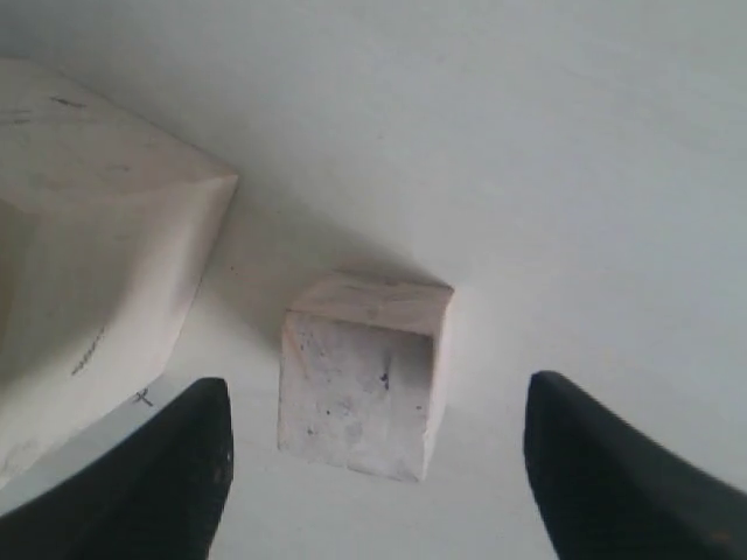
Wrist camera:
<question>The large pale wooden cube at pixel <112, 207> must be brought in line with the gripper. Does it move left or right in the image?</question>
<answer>right</answer>
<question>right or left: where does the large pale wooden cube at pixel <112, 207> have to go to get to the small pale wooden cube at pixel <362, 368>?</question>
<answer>right</answer>
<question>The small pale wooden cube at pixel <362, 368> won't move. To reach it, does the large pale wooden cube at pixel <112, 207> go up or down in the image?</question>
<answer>down</answer>
